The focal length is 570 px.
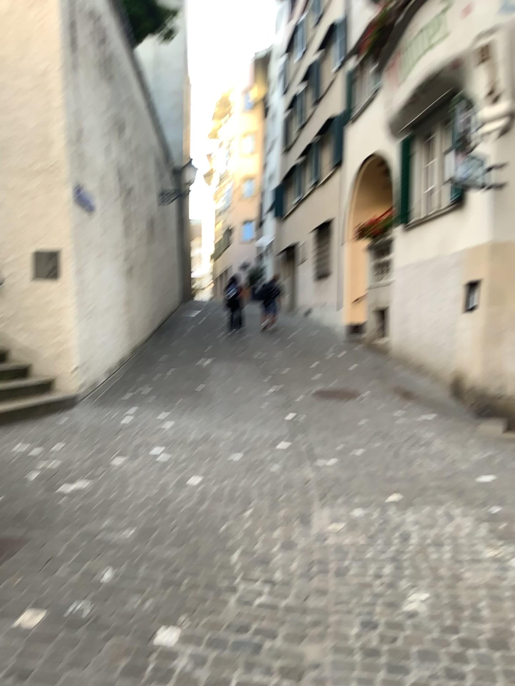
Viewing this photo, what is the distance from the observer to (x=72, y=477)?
13.8 feet

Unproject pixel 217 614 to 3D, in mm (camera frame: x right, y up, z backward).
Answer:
(-170, -1211, -2477)

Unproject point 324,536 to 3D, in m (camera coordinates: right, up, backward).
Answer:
(0.40, -1.19, -3.37)

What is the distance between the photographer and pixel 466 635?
235 centimetres

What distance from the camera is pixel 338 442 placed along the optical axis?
4926mm

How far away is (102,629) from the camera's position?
230cm

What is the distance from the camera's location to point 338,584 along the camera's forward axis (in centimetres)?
280

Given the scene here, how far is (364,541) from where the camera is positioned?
10.9 ft

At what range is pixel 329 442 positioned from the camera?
4.93 metres

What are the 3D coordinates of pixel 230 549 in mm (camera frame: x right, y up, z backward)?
(-142, -1181, -3143)

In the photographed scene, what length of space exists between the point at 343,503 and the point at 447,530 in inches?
27.5

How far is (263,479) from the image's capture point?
13.8 feet

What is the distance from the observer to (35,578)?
2.68 metres

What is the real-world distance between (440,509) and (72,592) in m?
2.36

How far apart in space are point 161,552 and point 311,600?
2.83 ft

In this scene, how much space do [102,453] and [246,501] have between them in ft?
5.46
